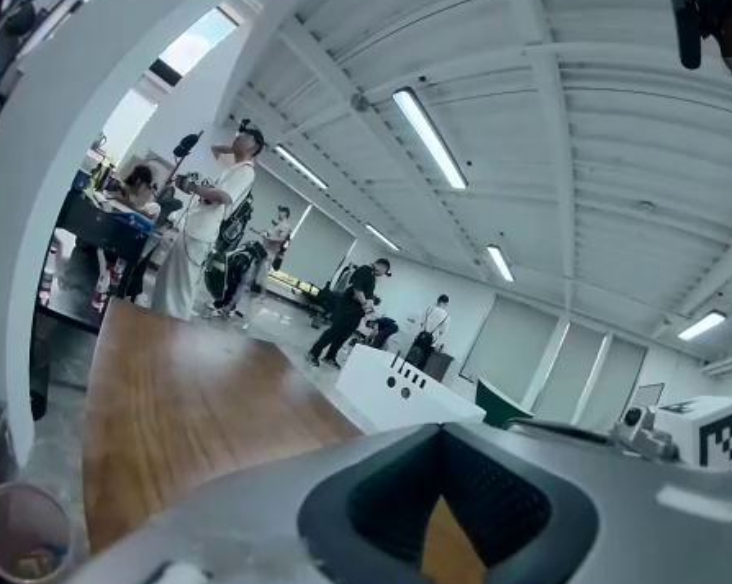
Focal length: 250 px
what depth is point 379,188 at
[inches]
Somewhere near 168.4 in.
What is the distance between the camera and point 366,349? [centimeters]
I'd estimate 270.0 cm.
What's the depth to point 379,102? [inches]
90.0 in, roughly.
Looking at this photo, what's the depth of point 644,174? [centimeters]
I'd estimate 105.0 cm.
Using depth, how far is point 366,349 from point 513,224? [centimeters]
They're about 257.1 cm apart.
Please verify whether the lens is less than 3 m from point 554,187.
Yes
